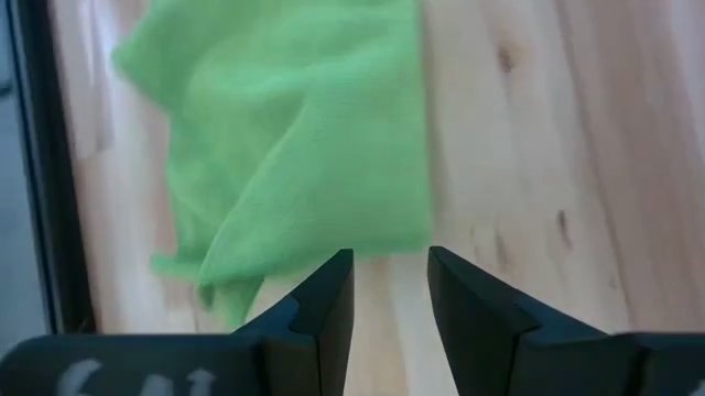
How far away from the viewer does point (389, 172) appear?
0.494 feet

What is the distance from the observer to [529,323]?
60 millimetres

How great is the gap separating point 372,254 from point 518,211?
6.6cm

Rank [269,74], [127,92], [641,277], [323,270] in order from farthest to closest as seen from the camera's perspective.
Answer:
[127,92] > [269,74] > [641,277] > [323,270]

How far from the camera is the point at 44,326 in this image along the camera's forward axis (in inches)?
9.65

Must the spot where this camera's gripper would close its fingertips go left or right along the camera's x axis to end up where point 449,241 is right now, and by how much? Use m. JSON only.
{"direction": "right", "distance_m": 0.033}

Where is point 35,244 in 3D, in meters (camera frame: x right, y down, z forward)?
(-0.224, 0.030, 0.247)

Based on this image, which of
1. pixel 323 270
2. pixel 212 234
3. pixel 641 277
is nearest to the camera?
pixel 323 270

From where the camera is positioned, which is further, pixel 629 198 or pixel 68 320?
pixel 68 320

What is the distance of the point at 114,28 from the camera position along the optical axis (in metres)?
0.240

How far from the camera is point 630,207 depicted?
139mm

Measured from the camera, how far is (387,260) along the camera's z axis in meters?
0.175

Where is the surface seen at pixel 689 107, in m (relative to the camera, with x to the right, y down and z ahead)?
(0.124, -0.035, 0.132)

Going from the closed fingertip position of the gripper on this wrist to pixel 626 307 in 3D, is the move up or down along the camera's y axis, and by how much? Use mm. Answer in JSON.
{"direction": "down", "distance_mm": 23}

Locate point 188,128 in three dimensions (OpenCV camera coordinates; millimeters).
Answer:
(-91, -40, 193)

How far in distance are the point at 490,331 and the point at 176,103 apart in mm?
190

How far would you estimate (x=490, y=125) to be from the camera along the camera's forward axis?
15.7 centimetres

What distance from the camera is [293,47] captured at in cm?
16.4

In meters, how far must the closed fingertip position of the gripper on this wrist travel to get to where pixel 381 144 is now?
0.059

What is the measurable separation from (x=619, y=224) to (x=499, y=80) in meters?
0.076

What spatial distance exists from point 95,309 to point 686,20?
364mm

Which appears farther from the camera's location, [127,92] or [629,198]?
[127,92]

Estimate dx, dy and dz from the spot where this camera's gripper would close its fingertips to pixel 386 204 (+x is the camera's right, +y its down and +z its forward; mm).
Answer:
(3, -18, 41)

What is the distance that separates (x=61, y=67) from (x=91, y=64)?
0.110 feet

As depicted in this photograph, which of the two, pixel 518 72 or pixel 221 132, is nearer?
pixel 518 72

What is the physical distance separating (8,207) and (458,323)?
1.078 feet

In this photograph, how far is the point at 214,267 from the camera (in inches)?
6.01
